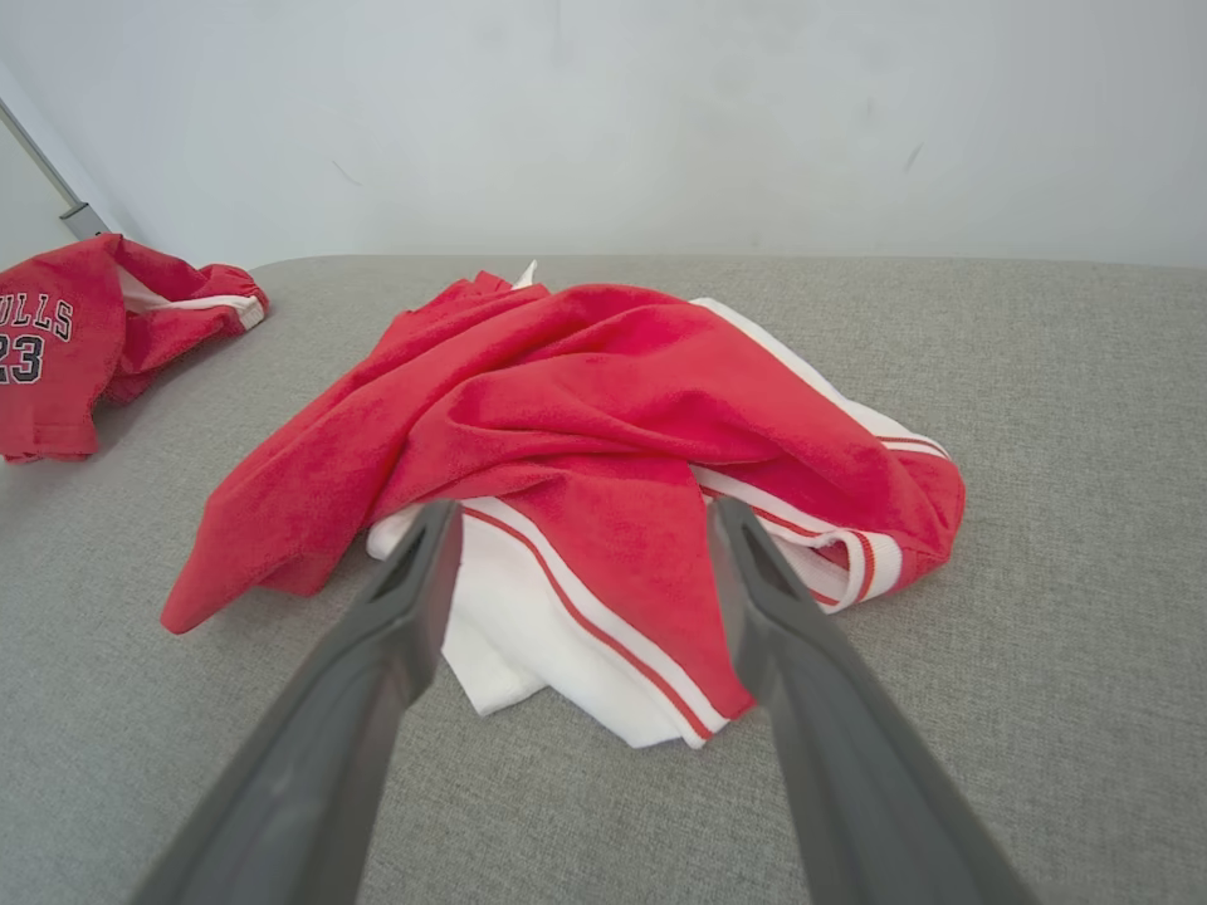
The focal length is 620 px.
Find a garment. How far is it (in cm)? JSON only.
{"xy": [586, 406], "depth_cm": 21.4}
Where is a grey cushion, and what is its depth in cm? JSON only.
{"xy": [1144, 658], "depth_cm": 17.3}
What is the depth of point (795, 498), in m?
0.211
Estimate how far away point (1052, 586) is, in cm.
19.3
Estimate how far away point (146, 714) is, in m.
0.244
